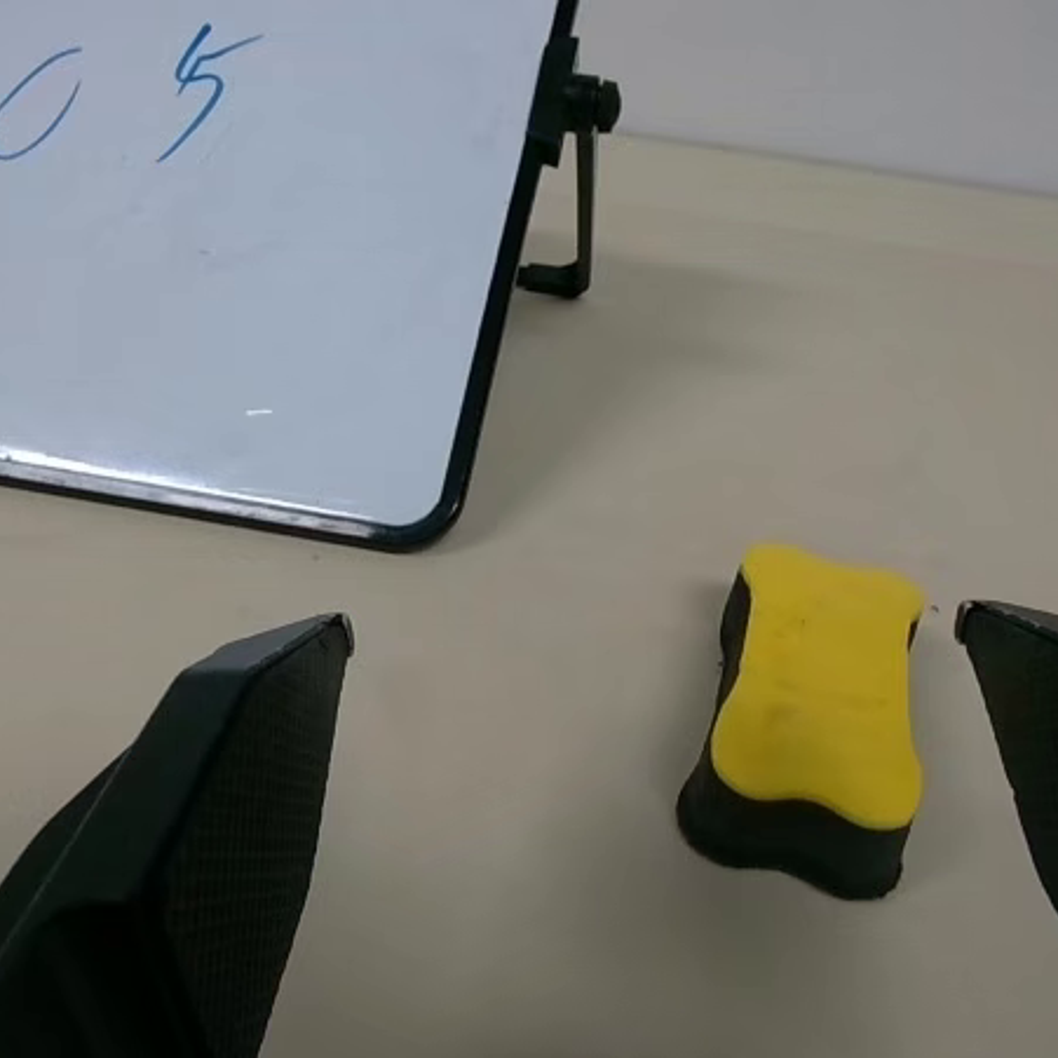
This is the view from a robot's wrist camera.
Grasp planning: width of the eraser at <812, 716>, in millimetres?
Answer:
That'd be about 38 millimetres.
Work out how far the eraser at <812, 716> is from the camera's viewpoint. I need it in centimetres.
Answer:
Estimated at 17.6 centimetres.
